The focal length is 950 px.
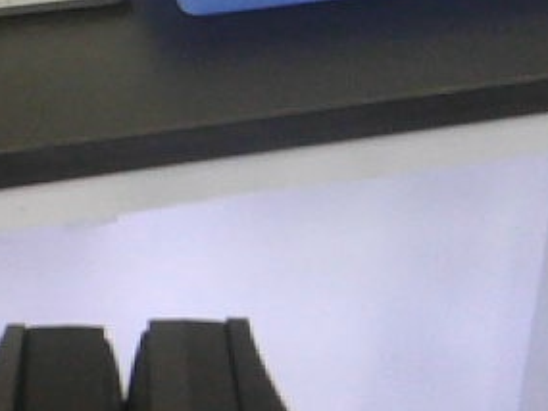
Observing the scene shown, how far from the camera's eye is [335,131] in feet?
1.765

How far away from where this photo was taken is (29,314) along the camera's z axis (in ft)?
3.344

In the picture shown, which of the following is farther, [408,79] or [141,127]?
[408,79]

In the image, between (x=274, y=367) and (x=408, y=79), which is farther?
(x=274, y=367)

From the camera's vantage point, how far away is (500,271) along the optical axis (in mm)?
1180

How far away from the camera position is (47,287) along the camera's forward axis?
99.7cm

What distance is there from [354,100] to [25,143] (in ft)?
0.600

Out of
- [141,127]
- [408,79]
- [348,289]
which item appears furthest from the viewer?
[348,289]

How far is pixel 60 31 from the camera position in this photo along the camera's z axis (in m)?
0.625

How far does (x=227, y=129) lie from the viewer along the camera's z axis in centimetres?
51.7

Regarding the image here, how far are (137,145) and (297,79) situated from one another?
0.111 m

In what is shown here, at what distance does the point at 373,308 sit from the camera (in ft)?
3.777

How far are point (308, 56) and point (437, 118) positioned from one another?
88mm

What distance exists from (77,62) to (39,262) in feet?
1.438

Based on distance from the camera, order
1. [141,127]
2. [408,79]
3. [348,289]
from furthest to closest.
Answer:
[348,289] → [408,79] → [141,127]

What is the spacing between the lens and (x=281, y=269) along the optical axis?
108.0cm

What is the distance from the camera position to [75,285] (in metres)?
1.007

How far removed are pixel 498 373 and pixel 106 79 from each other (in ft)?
2.794

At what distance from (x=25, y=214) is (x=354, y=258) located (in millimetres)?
637

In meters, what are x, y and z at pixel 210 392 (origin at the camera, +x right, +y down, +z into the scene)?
(-0.007, 0.021, 0.107)

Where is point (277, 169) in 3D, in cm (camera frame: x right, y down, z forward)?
(0.1, -2.0, 54.3)

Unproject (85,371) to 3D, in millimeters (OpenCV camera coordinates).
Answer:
(-22, 19, 110)

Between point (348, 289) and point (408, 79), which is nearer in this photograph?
point (408, 79)
